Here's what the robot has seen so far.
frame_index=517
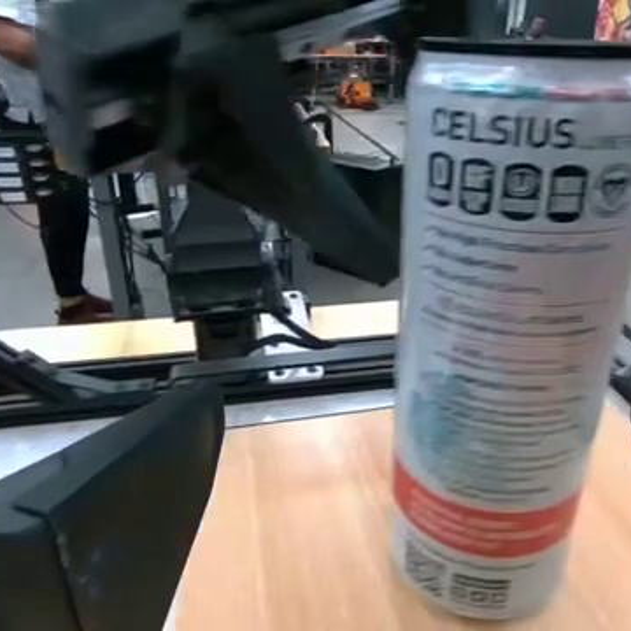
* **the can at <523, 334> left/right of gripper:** right
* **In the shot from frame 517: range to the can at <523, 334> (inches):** 5.0
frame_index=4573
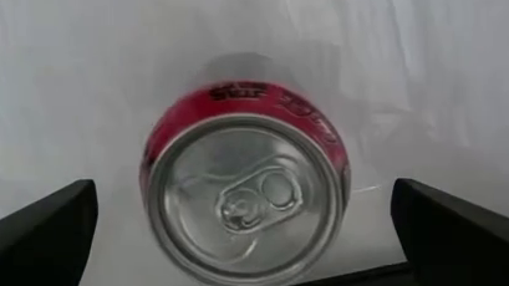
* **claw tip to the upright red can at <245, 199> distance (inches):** 0.4
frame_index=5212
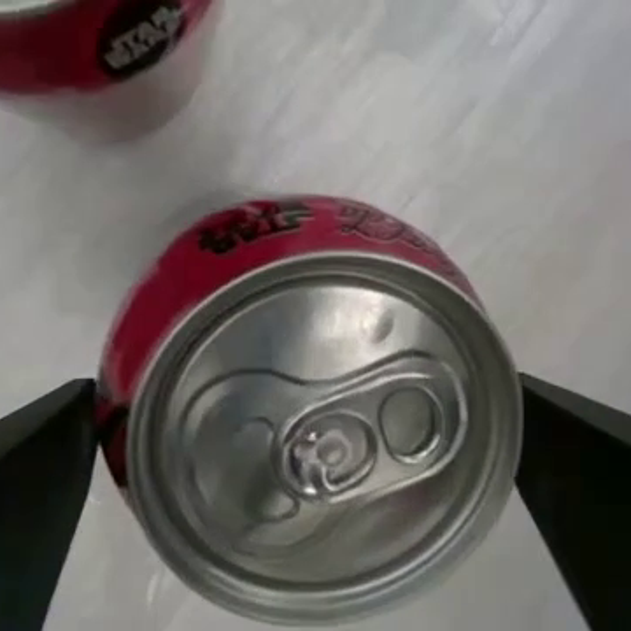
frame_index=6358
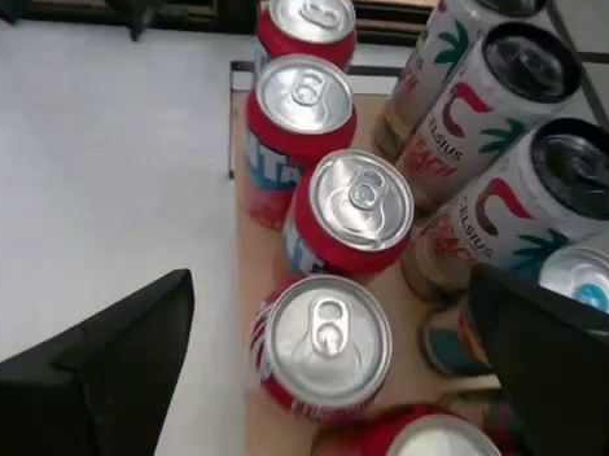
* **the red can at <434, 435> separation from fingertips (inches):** 3.9
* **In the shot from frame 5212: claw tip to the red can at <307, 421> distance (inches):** 0.9
